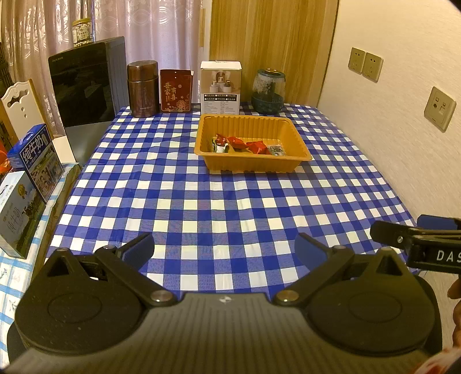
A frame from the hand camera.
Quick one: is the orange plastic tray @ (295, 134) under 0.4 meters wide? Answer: Yes
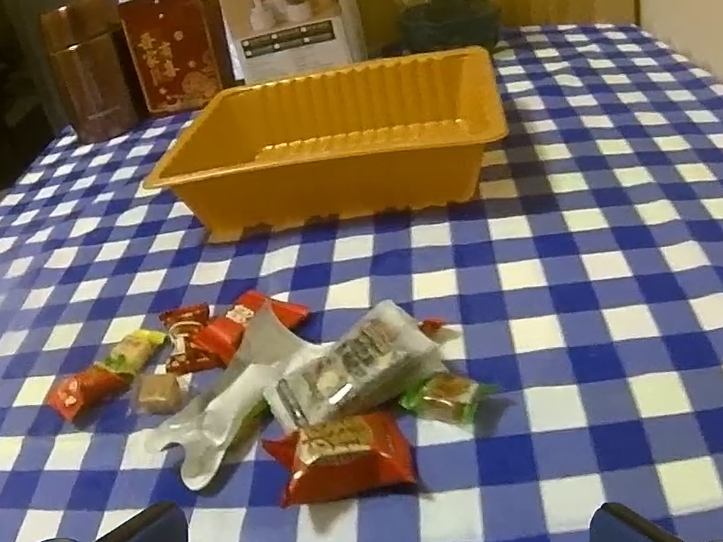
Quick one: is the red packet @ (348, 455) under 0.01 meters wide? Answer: No
